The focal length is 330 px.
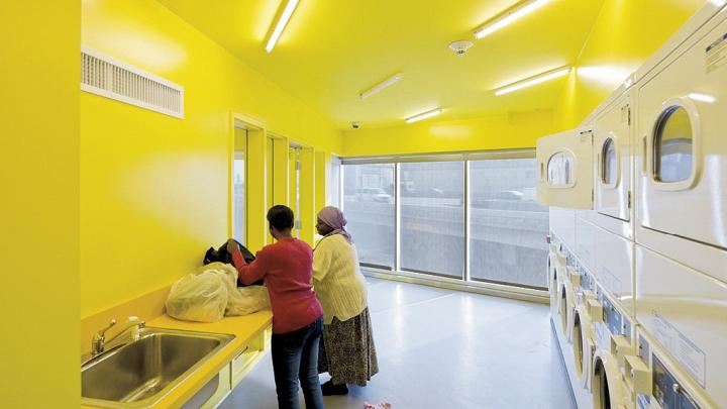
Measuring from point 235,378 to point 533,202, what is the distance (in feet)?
14.3

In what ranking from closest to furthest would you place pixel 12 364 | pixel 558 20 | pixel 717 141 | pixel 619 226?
pixel 12 364
pixel 717 141
pixel 619 226
pixel 558 20

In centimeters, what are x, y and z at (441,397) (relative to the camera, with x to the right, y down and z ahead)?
(61, 150, 259)

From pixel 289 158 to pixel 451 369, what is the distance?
9.56 ft

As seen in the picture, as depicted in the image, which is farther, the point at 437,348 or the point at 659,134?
the point at 437,348

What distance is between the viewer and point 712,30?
776 mm

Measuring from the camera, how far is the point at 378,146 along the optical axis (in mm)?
5754

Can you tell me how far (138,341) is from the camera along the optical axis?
69.2 inches

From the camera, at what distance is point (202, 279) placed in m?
2.03

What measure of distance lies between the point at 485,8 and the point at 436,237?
13.0 feet

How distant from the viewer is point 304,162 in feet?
15.1

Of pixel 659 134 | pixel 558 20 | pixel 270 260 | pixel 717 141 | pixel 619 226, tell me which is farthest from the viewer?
pixel 558 20

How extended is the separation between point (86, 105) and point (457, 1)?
6.98 ft

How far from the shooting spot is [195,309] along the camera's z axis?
1967 mm

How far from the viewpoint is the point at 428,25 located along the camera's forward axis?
7.74 feet

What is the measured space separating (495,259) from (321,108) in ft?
11.3

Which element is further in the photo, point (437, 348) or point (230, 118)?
point (437, 348)

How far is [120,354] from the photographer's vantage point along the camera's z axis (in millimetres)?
1668

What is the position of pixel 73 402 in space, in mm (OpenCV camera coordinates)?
(-604, 412, 693)

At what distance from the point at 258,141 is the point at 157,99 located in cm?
119

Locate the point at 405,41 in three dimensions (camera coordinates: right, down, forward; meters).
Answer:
(0.33, -1.27, 2.60)

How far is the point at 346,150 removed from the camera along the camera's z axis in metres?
5.97
